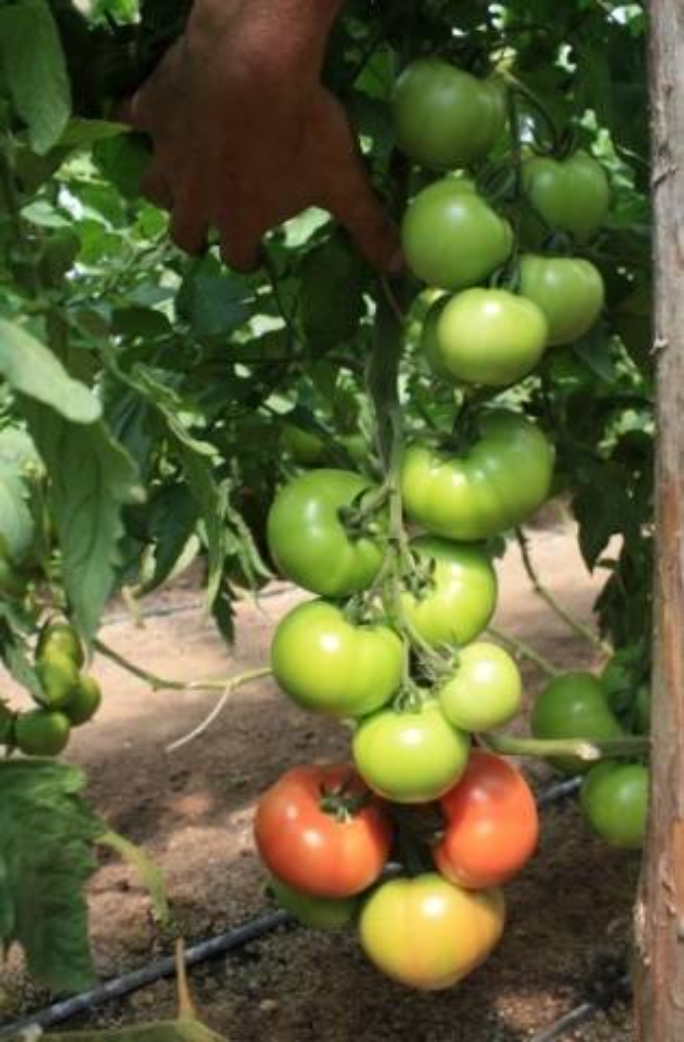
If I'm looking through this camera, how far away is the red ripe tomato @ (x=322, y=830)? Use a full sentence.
The red ripe tomato @ (x=322, y=830) has a depth from the camera of 95.6 centimeters.
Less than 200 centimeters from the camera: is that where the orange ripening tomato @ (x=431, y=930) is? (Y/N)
Y
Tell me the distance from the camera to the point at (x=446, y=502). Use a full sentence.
Seen from the camera, the point at (x=446, y=502) lies at a depth of 90.7 centimeters.
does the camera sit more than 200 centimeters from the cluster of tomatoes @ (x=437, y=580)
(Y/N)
N
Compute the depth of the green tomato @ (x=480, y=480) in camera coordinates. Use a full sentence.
From where the picture was taken, the green tomato @ (x=480, y=480) is about 90.8 centimeters away.
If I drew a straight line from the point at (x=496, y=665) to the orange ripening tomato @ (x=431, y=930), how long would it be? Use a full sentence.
As the crow flies, the point at (x=496, y=665) to the orange ripening tomato @ (x=431, y=930) is 14.5 centimeters.
